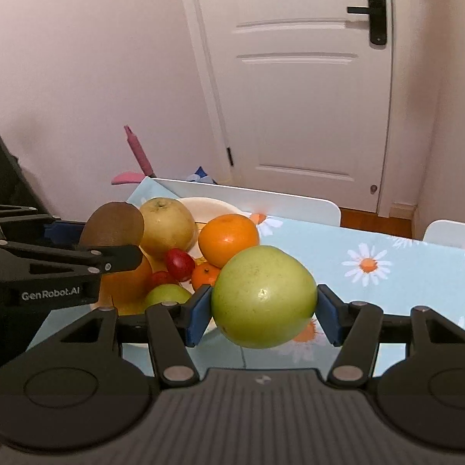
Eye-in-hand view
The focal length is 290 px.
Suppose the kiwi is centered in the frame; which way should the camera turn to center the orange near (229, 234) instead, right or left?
right
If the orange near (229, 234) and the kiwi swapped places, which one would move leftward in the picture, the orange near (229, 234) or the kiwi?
the orange
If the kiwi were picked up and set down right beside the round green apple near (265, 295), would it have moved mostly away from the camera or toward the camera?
toward the camera
